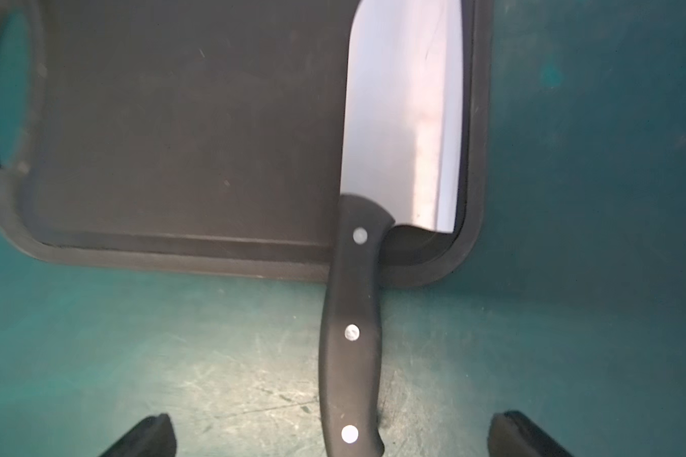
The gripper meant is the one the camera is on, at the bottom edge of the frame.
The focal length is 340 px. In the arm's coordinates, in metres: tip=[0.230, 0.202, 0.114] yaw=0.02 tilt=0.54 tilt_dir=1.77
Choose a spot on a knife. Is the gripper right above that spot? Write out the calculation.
Knife: at (406, 116)
Spot straight below the gripper: (348, 374)
Gap right in the picture ≈ 0.032 m
Gap up in the picture ≈ 0.131 m
Picture right, in the arm's axes = (cos(yaw), sin(yaw)) = (cos(0.02), sin(0.02)) = (1.000, 0.020)
Picture up, in the arm's axes = (-sin(yaw), cos(yaw)) = (-0.020, 1.000)
Move = gap right × picture right + gap up × picture up = 0.032 × (1.000, 0.020) + 0.131 × (-0.020, 1.000) = (0.029, 0.132) m
New position = tip + move = (0.230, 0.202) + (0.029, 0.132) = (0.259, 0.334) m
Distance to move = √(0.029² + 0.132²) = 0.135 m
Lined up (within 0.02 m)? 0.135 ≥ 0.02, so no
